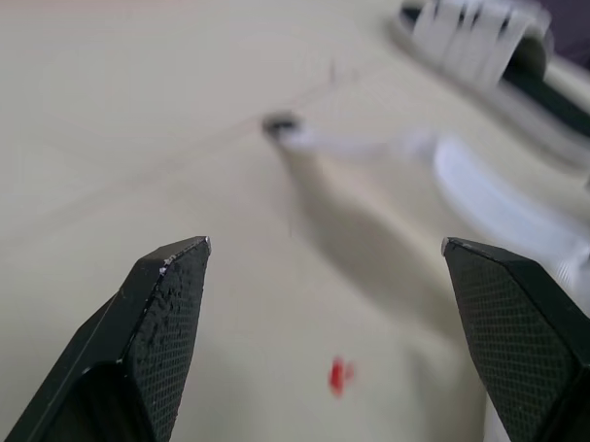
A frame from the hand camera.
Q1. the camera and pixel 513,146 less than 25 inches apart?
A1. yes

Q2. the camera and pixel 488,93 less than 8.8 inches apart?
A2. no

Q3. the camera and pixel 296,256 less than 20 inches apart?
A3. yes

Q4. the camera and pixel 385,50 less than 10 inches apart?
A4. no

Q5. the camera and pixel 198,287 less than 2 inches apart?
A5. no

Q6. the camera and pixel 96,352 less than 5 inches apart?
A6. yes

